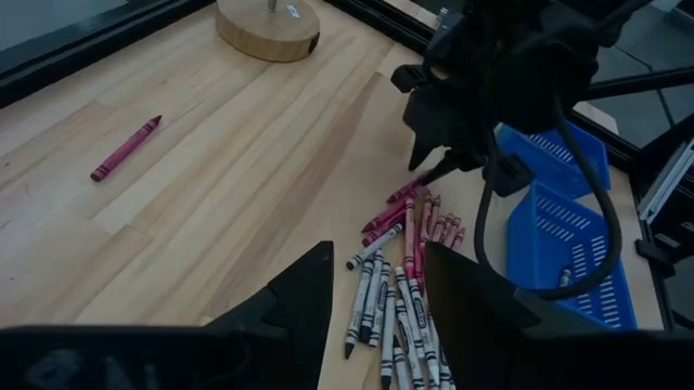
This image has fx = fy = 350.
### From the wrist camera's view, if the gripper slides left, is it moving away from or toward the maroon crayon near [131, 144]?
Toward.

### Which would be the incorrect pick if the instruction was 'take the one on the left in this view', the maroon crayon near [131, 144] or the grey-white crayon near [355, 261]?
The grey-white crayon.

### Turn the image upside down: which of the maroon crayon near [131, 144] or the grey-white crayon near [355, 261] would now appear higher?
The grey-white crayon.

